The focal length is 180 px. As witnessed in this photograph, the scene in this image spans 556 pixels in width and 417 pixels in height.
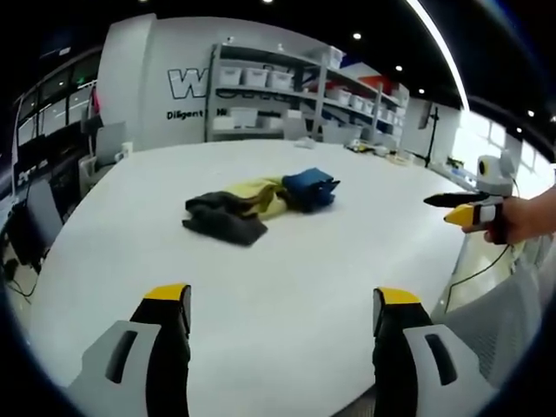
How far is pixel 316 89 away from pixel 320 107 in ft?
2.364

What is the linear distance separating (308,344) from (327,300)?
0.067m

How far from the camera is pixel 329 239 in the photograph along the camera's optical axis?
320 millimetres

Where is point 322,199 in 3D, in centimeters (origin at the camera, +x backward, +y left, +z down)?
(-40.2, -9.1, -1.9)

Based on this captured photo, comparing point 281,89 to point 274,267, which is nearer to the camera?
point 274,267

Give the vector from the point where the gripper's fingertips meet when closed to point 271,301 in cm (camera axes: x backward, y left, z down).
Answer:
(-7.7, 1.0, 6.1)

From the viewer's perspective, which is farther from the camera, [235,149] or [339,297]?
[235,149]

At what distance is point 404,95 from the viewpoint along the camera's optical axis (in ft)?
11.784

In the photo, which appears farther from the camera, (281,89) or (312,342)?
(281,89)

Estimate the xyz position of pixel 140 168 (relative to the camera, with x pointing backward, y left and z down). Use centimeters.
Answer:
(-55.5, 55.4, -15.6)

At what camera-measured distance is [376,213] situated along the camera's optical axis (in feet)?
1.408

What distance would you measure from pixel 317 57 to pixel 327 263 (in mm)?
3267

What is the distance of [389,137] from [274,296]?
184.64 inches

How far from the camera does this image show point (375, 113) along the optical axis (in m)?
2.998

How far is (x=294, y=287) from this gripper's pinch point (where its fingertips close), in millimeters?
112

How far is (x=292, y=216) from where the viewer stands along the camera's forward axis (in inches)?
14.71

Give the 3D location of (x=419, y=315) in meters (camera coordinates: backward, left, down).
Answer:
(-0.065, -0.074, 0.058)

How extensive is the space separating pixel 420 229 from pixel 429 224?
0.248ft

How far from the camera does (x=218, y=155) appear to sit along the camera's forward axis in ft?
2.473

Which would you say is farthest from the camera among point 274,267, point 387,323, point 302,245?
point 302,245

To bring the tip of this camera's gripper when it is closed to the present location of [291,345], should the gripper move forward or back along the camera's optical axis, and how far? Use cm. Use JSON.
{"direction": "forward", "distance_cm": 2.8}

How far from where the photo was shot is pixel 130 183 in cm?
43.3

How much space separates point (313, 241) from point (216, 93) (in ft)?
8.862

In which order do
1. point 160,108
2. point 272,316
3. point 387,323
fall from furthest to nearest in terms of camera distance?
point 160,108 > point 272,316 > point 387,323

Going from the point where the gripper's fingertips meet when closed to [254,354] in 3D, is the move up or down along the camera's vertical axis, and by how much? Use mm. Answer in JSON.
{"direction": "down", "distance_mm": 95}

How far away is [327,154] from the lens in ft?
3.280

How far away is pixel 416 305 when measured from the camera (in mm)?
76
